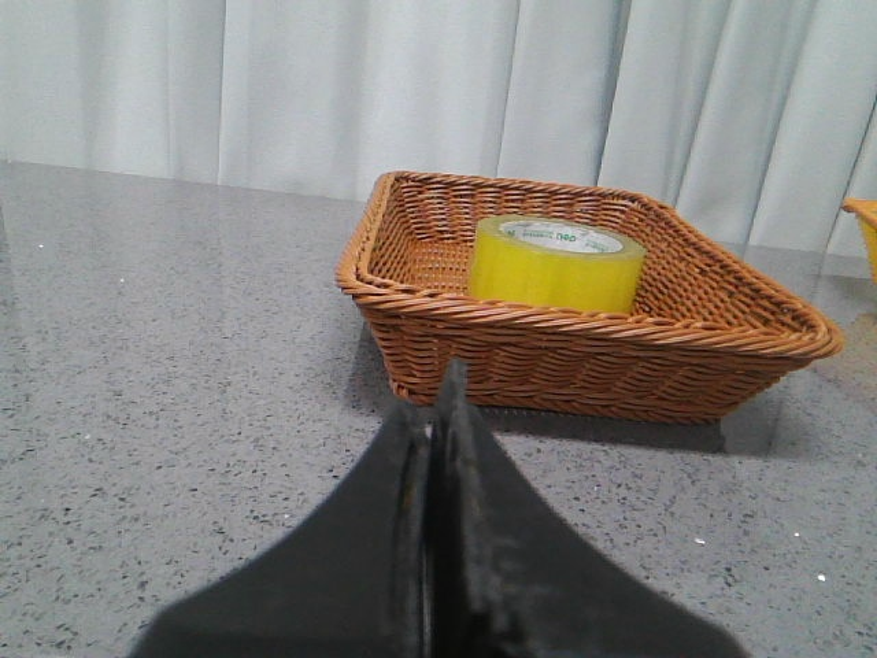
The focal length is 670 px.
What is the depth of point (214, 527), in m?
0.24
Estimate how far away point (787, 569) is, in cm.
25.5
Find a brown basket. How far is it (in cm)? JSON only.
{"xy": [576, 357], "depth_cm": 31.0}
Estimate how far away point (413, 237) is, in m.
0.59
